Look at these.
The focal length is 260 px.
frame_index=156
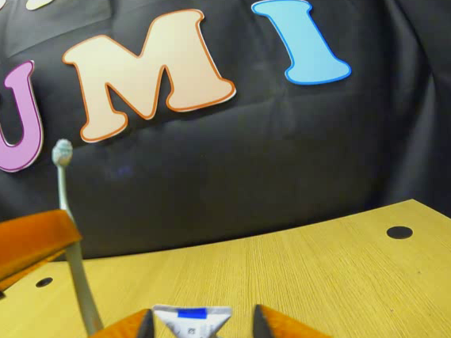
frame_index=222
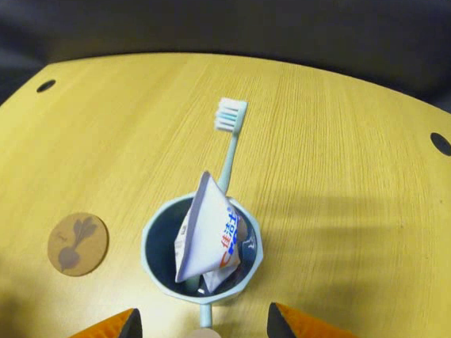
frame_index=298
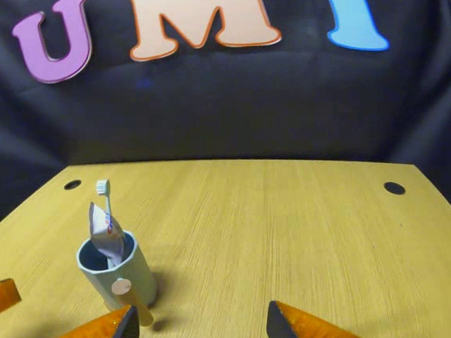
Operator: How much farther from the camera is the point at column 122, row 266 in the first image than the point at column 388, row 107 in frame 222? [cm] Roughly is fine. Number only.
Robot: 12
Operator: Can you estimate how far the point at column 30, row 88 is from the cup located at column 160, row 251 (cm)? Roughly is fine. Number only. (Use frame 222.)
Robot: 67
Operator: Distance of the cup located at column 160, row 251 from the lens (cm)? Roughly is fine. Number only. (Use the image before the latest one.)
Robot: 16
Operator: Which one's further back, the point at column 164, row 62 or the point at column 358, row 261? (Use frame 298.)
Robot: point at column 164, row 62
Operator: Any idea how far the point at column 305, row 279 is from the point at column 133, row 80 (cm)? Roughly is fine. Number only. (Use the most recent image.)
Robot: 63
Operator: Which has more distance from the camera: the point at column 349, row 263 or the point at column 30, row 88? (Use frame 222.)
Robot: point at column 30, row 88
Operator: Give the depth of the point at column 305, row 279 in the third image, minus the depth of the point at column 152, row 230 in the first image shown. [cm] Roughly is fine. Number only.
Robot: -22
